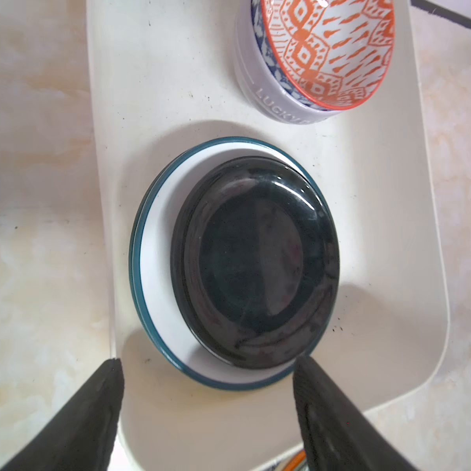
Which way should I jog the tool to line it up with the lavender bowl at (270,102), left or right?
Right, judging by the image.
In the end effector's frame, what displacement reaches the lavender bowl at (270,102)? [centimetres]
The fingertips will meet the lavender bowl at (270,102) after a gripper-frame move of 5.2 centimetres to the right, 7.7 centimetres up and 15.6 centimetres forward.
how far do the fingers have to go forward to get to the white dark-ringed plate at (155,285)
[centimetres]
Something like 8.8 centimetres.
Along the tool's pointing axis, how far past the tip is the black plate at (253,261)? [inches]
4.9 inches from the fingertips.
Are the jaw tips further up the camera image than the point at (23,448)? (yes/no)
Yes.
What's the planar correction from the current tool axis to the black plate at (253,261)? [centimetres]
To center the black plate at (253,261) on the tool axis, the gripper moves 4.3 centimetres to the right and 3.7 centimetres down.
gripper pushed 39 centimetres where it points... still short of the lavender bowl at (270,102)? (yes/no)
no
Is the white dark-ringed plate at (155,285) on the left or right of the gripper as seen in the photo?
Hmm, left.
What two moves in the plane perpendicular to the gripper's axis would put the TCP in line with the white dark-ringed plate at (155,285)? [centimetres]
It's 3.3 centimetres to the left and 3.1 centimetres down in the gripper's frame.
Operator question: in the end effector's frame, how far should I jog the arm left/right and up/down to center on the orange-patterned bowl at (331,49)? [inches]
To line the gripper up with the orange-patterned bowl at (331,49) in its own frame, it should move 4.5 inches to the right and 4.5 inches up.
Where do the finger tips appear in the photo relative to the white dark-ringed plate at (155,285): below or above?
The finger tips appear below the white dark-ringed plate at (155,285) in the photo.
